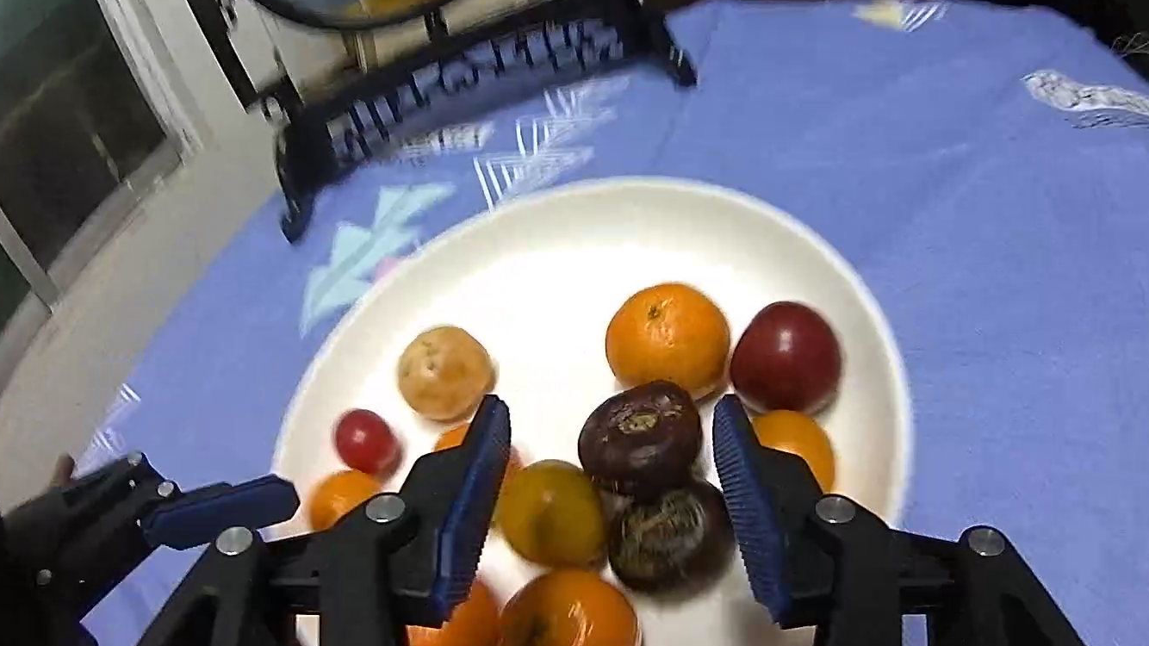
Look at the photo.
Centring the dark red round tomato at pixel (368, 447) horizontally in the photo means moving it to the right.
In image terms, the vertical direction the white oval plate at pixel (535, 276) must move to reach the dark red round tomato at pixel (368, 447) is down.
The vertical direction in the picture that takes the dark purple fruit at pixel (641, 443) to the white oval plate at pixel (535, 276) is up.
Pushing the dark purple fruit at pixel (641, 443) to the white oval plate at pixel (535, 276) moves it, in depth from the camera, farther
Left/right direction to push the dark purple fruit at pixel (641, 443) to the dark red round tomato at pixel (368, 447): left.
